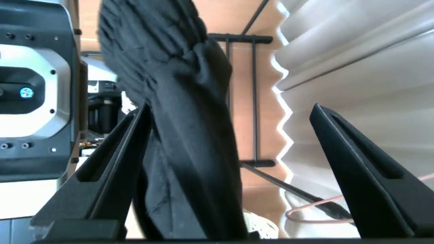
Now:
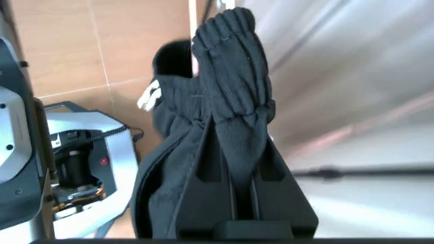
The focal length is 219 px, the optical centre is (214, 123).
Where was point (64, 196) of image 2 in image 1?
[92, 137]
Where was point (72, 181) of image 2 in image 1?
[101, 128]
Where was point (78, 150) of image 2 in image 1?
[111, 101]
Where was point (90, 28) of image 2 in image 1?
out of view
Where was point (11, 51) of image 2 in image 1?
[69, 19]
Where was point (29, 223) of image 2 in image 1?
[56, 181]
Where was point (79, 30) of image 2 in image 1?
out of view
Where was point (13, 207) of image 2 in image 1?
[47, 162]
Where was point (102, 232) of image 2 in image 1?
hidden
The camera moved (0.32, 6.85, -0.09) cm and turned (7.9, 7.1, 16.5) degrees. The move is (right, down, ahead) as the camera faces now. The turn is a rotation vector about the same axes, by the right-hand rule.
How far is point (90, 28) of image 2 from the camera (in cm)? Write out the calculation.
Match in image 1: out of view, so can't triangulate
Estimated depth ≈ 127.8 cm
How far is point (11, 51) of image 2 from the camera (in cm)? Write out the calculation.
Match in image 1: (69, 19)
Lens distortion: too large to triangulate
Estimated depth ≈ 33.4 cm
